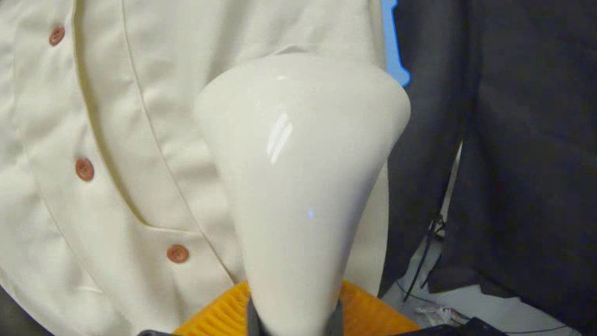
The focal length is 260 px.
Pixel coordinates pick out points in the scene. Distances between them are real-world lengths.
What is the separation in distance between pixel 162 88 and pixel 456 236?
100.7cm

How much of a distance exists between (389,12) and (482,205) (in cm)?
73.1

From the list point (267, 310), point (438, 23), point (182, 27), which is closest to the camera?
point (267, 310)

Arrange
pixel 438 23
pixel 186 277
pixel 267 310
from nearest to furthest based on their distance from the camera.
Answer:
pixel 267 310 → pixel 186 277 → pixel 438 23

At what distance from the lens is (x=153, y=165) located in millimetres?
138

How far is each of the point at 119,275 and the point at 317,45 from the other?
22.7 centimetres

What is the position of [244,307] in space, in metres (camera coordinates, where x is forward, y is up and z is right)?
(0.103, -0.076, -0.026)

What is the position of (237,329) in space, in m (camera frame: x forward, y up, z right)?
(0.084, -0.076, -0.025)

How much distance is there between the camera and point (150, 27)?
0.366 feet

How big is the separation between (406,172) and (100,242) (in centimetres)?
63.0

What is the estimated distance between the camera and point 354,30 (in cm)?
15.4

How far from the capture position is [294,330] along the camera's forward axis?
9.0 cm

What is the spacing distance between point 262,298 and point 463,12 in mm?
884

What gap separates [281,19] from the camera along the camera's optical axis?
0.453 ft

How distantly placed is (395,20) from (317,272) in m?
0.662

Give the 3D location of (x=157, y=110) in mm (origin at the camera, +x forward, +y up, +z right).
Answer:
(130, 39, -81)

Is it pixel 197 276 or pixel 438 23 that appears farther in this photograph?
pixel 438 23

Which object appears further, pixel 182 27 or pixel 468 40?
pixel 468 40

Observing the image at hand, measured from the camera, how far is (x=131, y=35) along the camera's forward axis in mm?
108

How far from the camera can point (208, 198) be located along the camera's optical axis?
15.2cm

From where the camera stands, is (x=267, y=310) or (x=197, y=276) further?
(x=197, y=276)

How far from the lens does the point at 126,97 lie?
0.121 meters

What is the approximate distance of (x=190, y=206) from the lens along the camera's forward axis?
150mm
